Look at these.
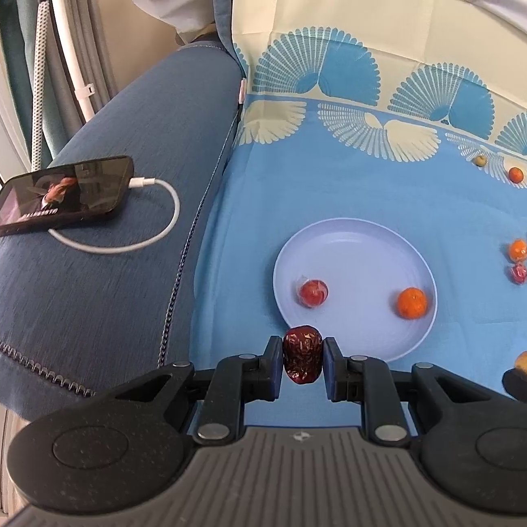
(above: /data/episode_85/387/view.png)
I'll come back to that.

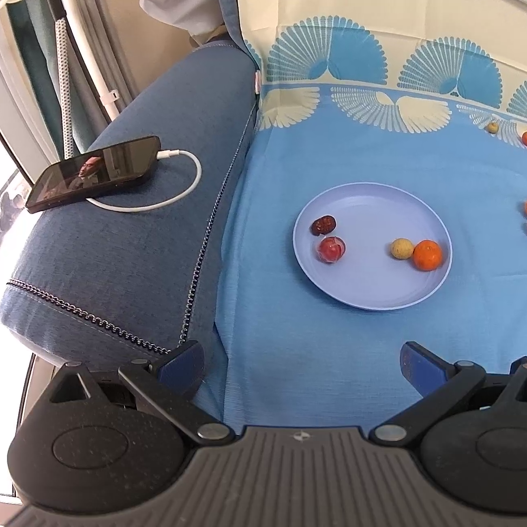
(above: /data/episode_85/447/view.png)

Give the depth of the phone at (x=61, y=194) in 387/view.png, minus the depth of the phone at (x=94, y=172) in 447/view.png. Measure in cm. -4.7 cm
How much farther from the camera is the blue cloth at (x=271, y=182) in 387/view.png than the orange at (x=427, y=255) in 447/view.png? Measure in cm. 12.7 cm
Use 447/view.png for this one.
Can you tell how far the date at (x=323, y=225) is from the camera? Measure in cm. ~38.1 cm
